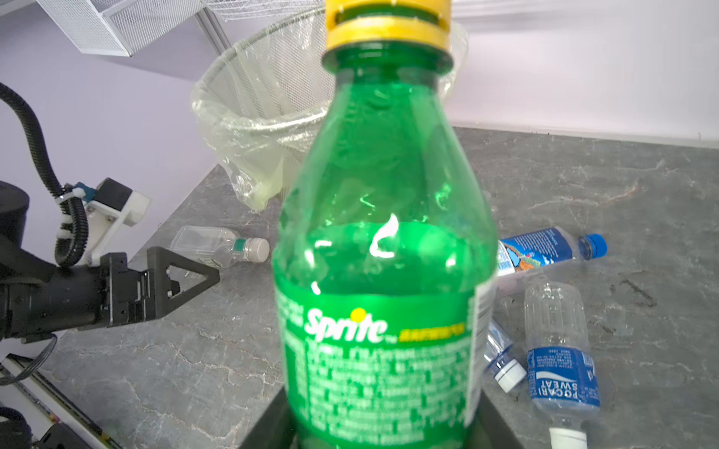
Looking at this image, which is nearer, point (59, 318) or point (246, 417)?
point (59, 318)

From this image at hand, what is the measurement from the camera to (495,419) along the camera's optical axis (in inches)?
2.73

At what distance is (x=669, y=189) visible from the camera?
417mm

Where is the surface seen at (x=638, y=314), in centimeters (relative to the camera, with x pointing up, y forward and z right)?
(-10.6, 33.9, 35.2)

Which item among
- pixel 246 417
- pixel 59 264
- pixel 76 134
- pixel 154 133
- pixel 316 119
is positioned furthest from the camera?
pixel 154 133

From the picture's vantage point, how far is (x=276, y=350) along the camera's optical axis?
0.440 meters

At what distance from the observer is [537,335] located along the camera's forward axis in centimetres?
31.3

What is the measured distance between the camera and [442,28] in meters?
0.063

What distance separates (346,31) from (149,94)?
2.636ft

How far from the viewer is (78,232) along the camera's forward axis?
29.7 cm

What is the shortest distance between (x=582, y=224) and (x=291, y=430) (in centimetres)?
50.7

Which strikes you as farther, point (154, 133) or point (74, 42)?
point (154, 133)

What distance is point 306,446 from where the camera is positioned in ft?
0.218

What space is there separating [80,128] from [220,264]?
14.65 inches

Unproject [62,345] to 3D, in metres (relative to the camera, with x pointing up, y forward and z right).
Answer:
(-0.202, 0.558, -0.529)

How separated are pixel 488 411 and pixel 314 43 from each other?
465 millimetres

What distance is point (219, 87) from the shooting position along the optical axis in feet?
1.186
